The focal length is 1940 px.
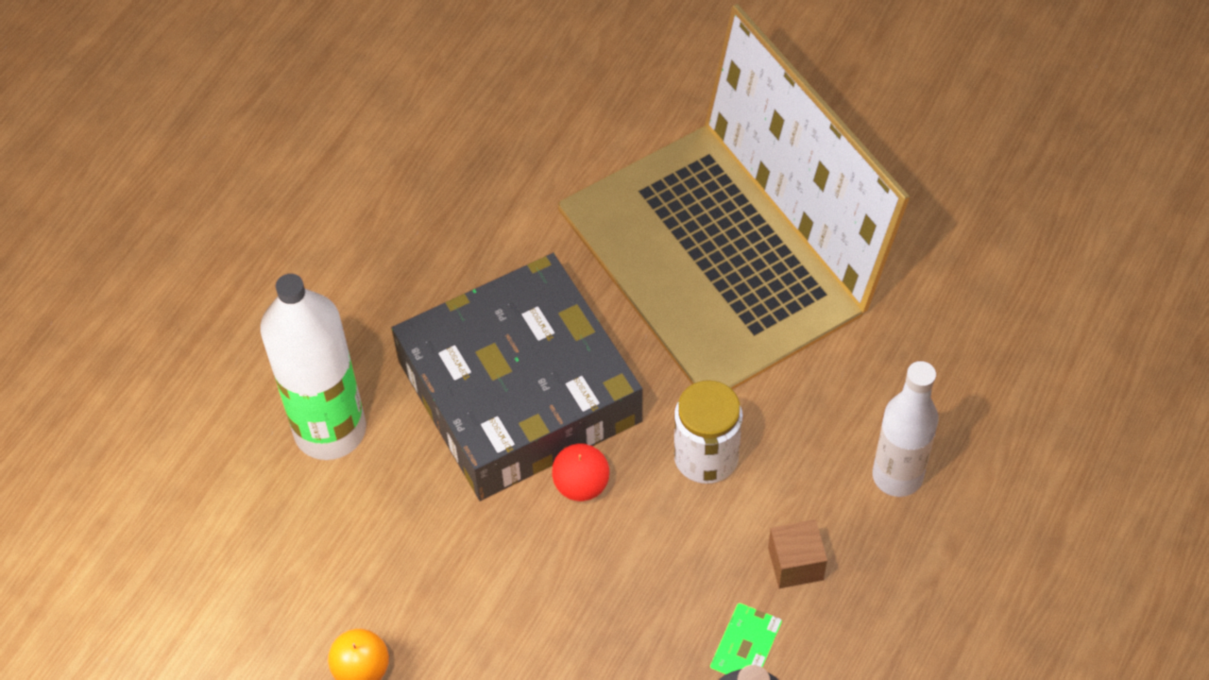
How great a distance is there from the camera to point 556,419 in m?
2.243

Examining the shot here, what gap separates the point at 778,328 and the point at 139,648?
2.782 ft

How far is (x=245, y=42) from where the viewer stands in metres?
2.661

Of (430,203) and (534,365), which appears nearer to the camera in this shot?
(534,365)

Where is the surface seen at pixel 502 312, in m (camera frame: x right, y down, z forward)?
(-0.123, -0.033, 2.323)

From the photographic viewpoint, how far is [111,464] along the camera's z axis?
231.5 cm

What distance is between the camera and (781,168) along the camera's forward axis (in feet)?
7.975

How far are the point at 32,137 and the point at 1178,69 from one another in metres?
1.538

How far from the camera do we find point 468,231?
2.485 metres

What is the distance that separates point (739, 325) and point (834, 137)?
26.2 centimetres

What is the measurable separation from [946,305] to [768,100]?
13.33 inches

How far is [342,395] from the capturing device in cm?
221.5

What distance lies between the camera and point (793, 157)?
239.6 centimetres

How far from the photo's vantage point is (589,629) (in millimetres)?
2190

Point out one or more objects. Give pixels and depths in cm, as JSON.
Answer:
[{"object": "card", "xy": [745, 639], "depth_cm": 217.9}, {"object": "jar", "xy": [707, 432], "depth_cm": 218.5}]

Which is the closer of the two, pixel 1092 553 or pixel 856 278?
pixel 1092 553

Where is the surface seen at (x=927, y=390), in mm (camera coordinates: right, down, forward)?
(349, 55, 2096)
